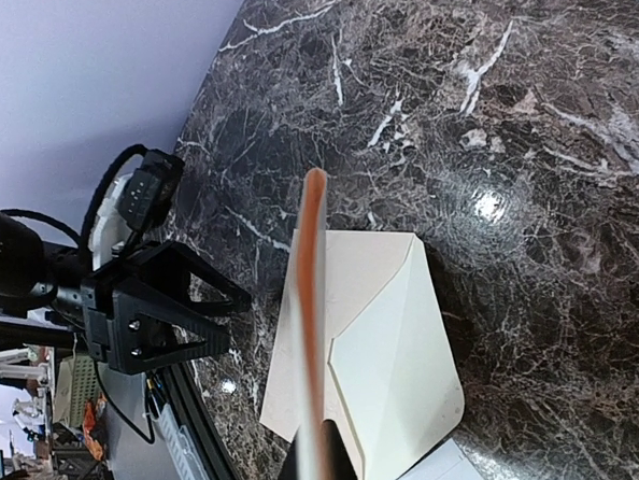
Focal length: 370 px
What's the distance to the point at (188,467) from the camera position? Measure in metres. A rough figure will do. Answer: 0.35 meters
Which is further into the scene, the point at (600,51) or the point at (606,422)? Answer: the point at (600,51)
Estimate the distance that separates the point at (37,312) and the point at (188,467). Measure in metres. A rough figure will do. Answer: 0.27 meters
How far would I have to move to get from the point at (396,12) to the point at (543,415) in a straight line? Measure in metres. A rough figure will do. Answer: 0.29 meters
